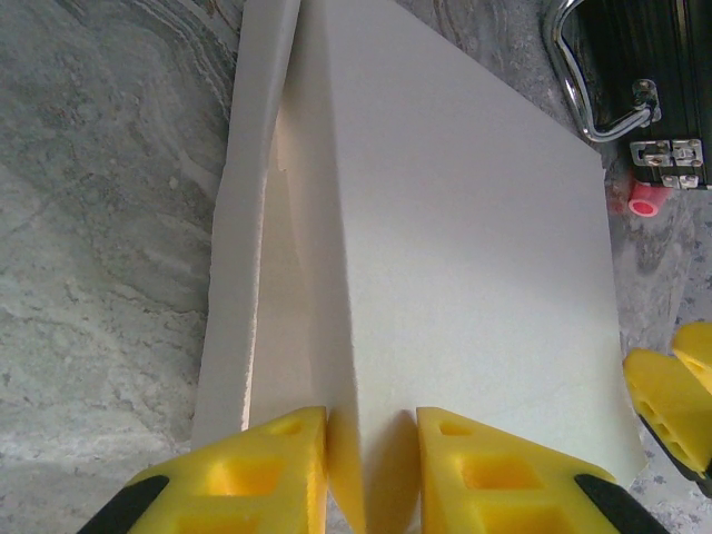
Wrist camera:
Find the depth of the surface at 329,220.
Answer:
96 mm
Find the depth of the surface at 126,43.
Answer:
101 mm
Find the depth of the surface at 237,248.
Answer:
112 mm
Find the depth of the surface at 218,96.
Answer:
118 mm
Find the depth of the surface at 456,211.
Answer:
125 mm
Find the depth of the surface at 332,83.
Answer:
99 mm
